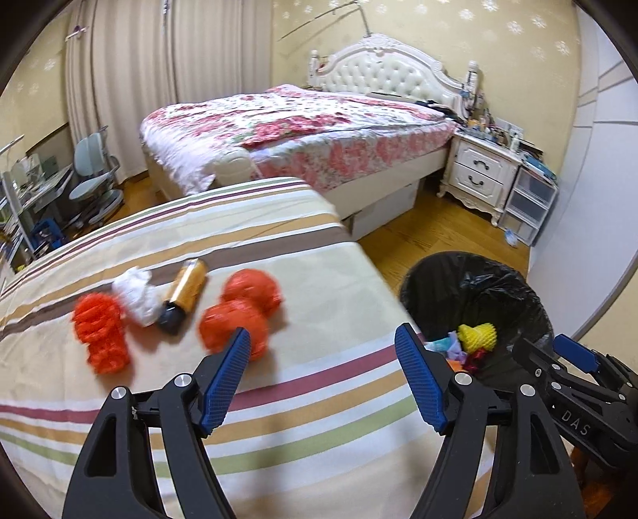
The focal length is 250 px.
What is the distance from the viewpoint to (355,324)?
18.6 cm

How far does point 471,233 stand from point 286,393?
1615 mm

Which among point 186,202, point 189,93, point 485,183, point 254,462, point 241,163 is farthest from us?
point 189,93

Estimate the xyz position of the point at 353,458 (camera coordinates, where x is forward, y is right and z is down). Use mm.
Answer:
(112, 19, 113)

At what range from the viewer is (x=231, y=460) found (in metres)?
0.10

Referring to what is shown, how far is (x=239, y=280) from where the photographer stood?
0.552 ft

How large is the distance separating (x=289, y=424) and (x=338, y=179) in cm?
81.1

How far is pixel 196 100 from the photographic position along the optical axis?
1.97 m

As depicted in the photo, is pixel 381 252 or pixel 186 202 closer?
pixel 186 202

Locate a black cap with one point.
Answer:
(172,318)

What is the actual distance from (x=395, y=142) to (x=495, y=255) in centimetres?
92.4

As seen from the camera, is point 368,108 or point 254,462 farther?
point 368,108

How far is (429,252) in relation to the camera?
4.029 ft

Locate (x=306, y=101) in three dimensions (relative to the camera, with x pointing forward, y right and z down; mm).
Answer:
(1364, -106, -1118)

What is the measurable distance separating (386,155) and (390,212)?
0.45 metres

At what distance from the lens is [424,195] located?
1706mm

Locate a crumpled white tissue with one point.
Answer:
(137, 295)

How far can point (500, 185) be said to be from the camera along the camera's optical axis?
4.227 ft

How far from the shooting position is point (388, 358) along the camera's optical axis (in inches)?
6.48

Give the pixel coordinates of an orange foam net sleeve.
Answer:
(101, 333)
